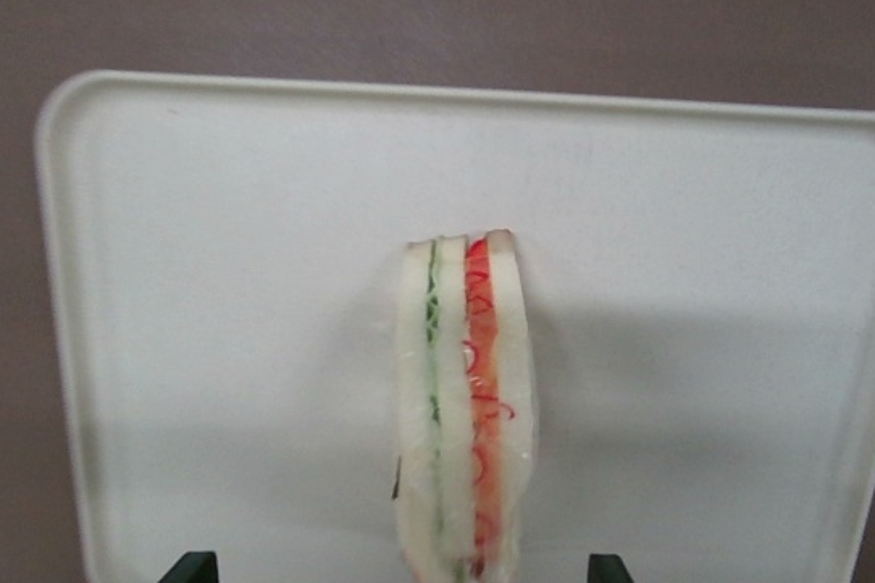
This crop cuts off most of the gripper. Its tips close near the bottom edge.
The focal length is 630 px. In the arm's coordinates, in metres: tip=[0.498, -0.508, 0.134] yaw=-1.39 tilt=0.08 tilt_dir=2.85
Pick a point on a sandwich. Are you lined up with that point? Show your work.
Sandwich: pixel (464, 436)
Spot straight below the gripper: (422, 484)
Offset right in the image ≈ 0.014 m
Offset up in the image ≈ 0.014 m
Image right, in the arm's axes = (cos(yaw), sin(yaw)) = (cos(-1.39), sin(-1.39)) = (0.180, -0.984)
Image up, in the arm's axes = (-sin(yaw), cos(yaw)) = (0.984, 0.180)
Move = offset right × image right + offset up × image up = 0.014 × (0.180, -0.984) + 0.014 × (0.984, 0.180) = (0.016, -0.011) m
Target = tip + move = (0.498, -0.508) + (0.016, -0.011) = (0.514, -0.519) m
Length of the move = √(0.016² + (-0.011)²) = 0.019 m
Lined up (within 0.02 m)? 0.019 < 0.02, so yes
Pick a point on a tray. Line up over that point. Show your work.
Tray: pixel (223, 289)
Spot straight below the gripper: (422, 484)
Offset right in the image ≈ -0.096 m
Offset up in the image ≈ 0.056 m
Image right, in the arm's axes = (cos(yaw), sin(yaw)) = (cos(-1.39), sin(-1.39)) = (0.180, -0.984)
Image up, in the arm's axes = (-sin(yaw), cos(yaw)) = (0.984, 0.180)
Move = offset right × image right + offset up × image up = -0.096 × (0.180, -0.984) + 0.056 × (0.984, 0.180) = (0.038, 0.105) m
Target = tip + move = (0.498, -0.508) + (0.038, 0.105) = (0.536, -0.403) m
Length of the move = √(0.038² + 0.105²) = 0.112 m
Lined up already (within 0.02 m)? 0.112 ≥ 0.02, so no
